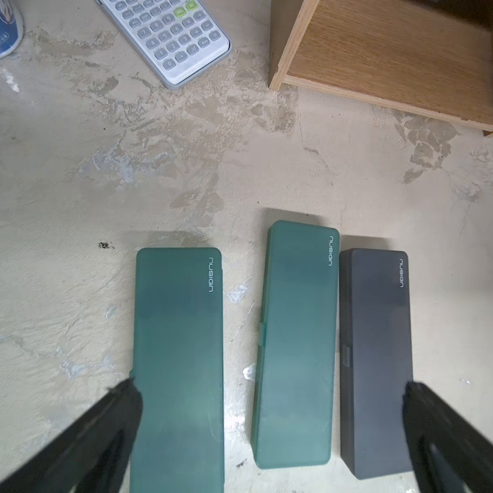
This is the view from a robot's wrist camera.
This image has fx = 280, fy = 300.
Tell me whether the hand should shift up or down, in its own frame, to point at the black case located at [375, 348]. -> down
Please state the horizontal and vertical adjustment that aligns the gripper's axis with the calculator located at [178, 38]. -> left: 3.5 inches, up: 5.1 inches
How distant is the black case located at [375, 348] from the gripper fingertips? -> approx 7.8 inches
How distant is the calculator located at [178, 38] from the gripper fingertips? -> approx 11.5 inches
